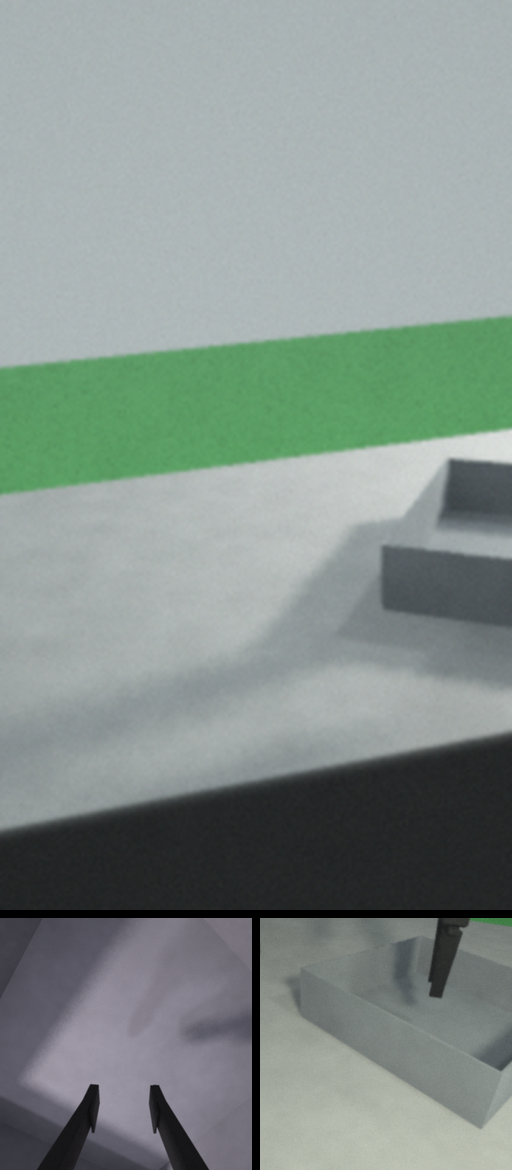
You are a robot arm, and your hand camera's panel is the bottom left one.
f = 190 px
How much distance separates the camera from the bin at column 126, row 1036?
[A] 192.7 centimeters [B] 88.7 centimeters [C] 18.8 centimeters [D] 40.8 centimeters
[C]
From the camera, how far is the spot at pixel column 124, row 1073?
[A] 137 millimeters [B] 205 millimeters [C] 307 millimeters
[B]
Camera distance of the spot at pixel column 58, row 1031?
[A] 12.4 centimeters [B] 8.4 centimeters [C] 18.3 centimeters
[C]
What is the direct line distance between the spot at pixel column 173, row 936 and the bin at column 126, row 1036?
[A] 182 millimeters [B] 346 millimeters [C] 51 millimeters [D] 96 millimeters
[D]
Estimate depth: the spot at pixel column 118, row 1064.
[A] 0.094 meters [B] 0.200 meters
[B]
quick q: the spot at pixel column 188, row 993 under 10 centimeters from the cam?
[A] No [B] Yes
[A]
